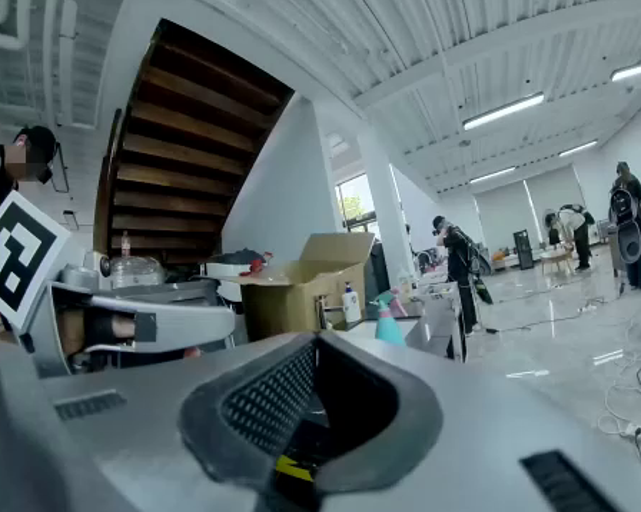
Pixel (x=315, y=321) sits 3.2 ft from the camera.
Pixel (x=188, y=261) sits 7.4 ft from the camera.
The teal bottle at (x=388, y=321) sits 1.7 ft from the camera.
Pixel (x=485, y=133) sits 8.1 ft from the camera.
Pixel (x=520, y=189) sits 10.6 ft from the camera.
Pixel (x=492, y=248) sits 12.2 ft from the camera.
